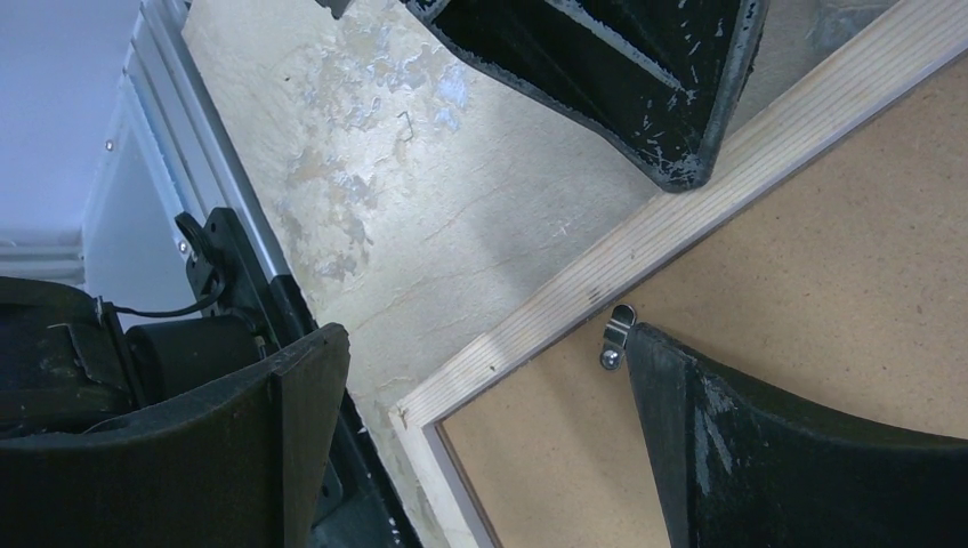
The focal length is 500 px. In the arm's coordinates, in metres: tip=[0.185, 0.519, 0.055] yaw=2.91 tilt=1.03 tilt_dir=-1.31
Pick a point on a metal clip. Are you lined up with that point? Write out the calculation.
Metal clip: at (620, 324)
Where the gripper would land if it went straight down: (528, 325)
Error right in the image ~ 0.028 m
Error up in the image ~ 0.002 m
Image right, in the arm's axes = (cos(yaw), sin(yaw)) = (cos(2.91), sin(2.91)) = (-0.973, 0.230)
Image up, in the arm's axes = (-sin(yaw), cos(yaw)) = (-0.230, -0.973)
Move = error right * image right + error up * image up = 0.028 * (-0.973, 0.230) + 0.002 * (-0.230, -0.973) = (-0.028, 0.004) m
New position = tip + move = (0.185, 0.519) + (-0.028, 0.004) = (0.157, 0.523) m
Length of the move = sqrt((-0.028)**2 + 0.004**2) = 0.028 m
Lined up (within 0.02 m)? 0.028 >= 0.02, so no
